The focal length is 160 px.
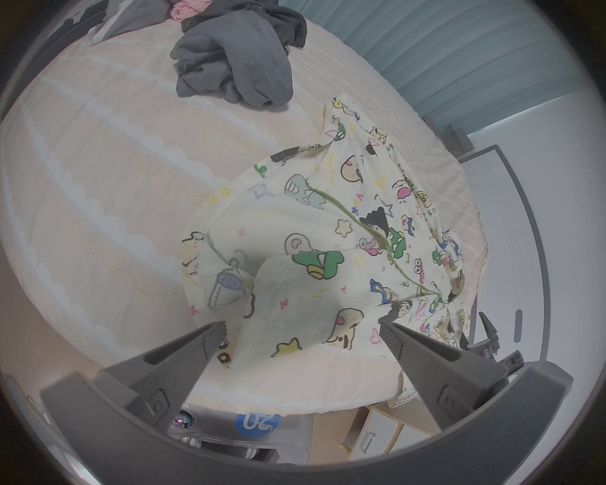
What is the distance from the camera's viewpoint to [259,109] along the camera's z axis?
16.1cm

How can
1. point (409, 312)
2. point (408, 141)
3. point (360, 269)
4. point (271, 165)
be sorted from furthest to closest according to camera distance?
point (408, 141), point (409, 312), point (360, 269), point (271, 165)

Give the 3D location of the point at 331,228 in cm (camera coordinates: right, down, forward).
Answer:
(3.1, -1.5, 16.8)

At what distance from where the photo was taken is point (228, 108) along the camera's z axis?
141 mm

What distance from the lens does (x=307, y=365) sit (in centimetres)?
13.1

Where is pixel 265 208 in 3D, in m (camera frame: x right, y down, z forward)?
(-0.032, -0.030, 0.140)

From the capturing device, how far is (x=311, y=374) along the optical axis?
5.17 inches

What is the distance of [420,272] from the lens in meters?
0.257

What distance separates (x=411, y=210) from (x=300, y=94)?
0.911ft

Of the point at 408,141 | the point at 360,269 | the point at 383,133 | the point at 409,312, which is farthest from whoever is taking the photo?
the point at 408,141

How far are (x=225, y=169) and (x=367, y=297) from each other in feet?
0.638

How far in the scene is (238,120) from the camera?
14.5 cm

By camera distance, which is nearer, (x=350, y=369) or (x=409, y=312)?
(x=350, y=369)

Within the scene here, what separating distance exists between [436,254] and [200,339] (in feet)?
1.322

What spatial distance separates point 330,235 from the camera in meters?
0.166

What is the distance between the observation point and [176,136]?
0.110 m

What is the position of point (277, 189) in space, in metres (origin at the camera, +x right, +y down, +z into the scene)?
(-0.023, -0.050, 0.149)

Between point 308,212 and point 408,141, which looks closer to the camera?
point 308,212

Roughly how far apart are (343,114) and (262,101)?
141mm

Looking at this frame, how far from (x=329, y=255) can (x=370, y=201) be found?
0.353ft

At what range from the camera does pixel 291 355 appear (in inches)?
4.94

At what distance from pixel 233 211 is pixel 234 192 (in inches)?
0.66

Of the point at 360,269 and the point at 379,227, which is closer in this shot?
the point at 360,269
